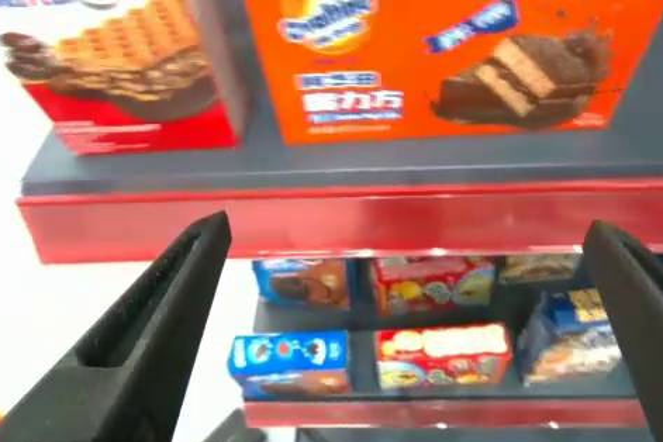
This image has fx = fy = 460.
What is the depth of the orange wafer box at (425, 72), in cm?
21.4
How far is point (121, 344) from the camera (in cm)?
8.5
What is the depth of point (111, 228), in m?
0.254
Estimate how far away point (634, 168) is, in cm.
22.9
